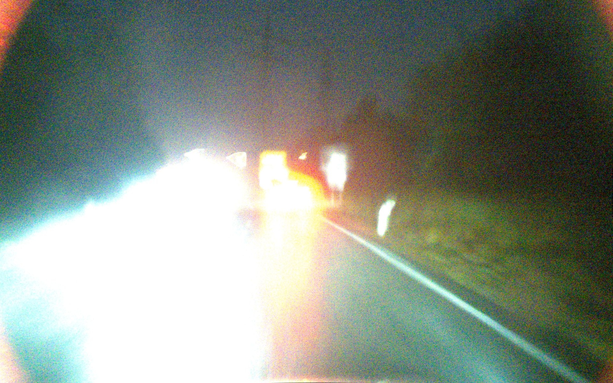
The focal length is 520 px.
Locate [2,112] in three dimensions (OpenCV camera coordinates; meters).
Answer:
(-13.41, -3.15, 22.38)

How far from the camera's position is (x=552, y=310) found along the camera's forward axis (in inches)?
261

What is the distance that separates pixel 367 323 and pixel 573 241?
28.1ft

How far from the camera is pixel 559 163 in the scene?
1599 centimetres

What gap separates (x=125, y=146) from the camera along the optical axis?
40.0 m

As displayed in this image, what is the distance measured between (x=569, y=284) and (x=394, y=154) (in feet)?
102

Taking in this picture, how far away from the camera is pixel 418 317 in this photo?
20.3 feet

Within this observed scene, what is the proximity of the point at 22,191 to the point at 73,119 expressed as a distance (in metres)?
8.12

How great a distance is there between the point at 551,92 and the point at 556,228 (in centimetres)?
472

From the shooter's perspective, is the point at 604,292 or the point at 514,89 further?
the point at 514,89

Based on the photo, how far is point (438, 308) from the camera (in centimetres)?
652

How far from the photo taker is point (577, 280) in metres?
9.56

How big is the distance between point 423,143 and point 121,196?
1984 centimetres

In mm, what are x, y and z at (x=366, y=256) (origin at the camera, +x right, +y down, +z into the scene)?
(1255, 1474, 11773)

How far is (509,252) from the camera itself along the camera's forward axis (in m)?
13.1

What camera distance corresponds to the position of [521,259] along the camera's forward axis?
1211cm

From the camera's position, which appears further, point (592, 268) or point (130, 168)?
point (130, 168)

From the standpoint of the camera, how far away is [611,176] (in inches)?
525

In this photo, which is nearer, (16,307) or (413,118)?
(16,307)

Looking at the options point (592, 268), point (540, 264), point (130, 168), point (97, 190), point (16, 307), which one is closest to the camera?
point (16, 307)

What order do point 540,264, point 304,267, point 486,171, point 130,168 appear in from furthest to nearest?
point 130,168 > point 486,171 > point 540,264 > point 304,267

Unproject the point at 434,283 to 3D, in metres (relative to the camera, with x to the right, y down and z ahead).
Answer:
(2.01, 1.49, 8.45)

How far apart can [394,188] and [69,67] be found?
2068 centimetres
